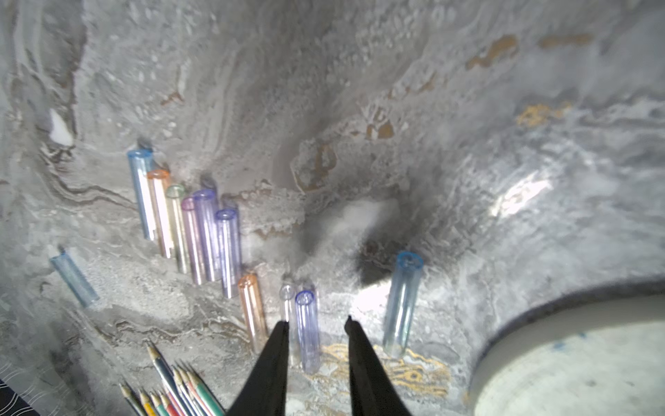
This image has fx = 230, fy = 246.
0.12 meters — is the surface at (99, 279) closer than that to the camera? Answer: No.
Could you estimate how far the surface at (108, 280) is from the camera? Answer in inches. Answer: 7.3 inches.
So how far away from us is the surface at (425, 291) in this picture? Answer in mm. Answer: 96 millimeters.
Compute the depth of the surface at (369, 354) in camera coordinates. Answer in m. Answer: 0.072 meters.
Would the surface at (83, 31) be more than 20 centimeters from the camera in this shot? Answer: No.
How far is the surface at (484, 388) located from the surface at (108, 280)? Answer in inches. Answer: 10.0 inches.
